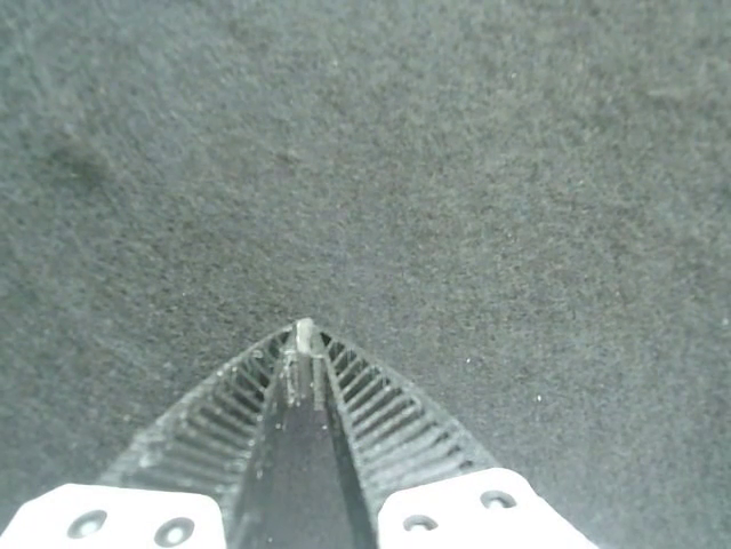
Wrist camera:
What's the distance from my viewpoint to the worktop located at (481, 172)? A rough figure will do. about 0.13 metres
What depth does the camera see the spot at pixel (30, 44) at? A rough figure will do. about 0.11 metres
Could you estimate how far the spot at pixel (182, 110) is from the camera? A rough figure will do. about 0.12 metres
Tell me the distance between the camera and the spot at pixel (683, 402). A rough figure will do. about 0.13 metres
Please verify whether the lens is less than 0.2 metres from the spot at pixel (683, 285). yes
The spot at pixel (575, 343): more than 0.054 metres from the lens or not? yes
Has the spot at pixel (127, 142) got more than 0.06 metres of space between it and the camera? yes
